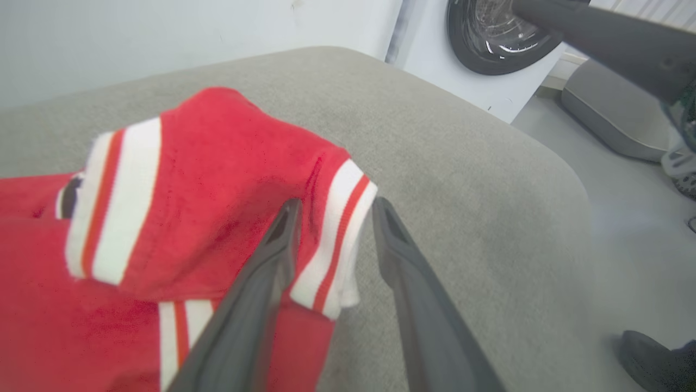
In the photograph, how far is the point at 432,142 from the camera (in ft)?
0.937

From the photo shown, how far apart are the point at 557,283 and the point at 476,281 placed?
0.278 ft

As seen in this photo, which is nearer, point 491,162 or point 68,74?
point 491,162

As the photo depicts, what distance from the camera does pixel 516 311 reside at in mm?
180

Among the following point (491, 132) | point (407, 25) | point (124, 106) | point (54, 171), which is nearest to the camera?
point (54, 171)

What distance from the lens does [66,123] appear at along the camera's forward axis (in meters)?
0.184

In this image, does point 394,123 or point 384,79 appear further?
point 384,79

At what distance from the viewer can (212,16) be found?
48.0cm

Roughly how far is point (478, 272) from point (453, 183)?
88mm

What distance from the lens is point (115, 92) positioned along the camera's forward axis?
0.221 metres

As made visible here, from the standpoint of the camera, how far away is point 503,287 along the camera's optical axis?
189 millimetres

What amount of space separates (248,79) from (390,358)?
0.911 ft

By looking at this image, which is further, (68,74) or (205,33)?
(205,33)

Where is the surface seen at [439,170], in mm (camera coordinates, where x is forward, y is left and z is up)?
(256, -91, 17)

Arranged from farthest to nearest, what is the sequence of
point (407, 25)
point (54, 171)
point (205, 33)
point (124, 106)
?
1. point (407, 25)
2. point (205, 33)
3. point (124, 106)
4. point (54, 171)

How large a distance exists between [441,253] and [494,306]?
0.158ft

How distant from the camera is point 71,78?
376mm

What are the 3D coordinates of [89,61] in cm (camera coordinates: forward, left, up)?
(38.1, 38.9, 19.3)

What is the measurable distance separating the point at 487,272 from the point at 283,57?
0.332 metres

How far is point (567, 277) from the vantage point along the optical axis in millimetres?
217

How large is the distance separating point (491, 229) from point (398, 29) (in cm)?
99.3

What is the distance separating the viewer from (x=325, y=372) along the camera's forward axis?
12.4 cm

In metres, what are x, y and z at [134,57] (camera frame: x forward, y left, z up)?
(0.425, 0.352, 0.218)
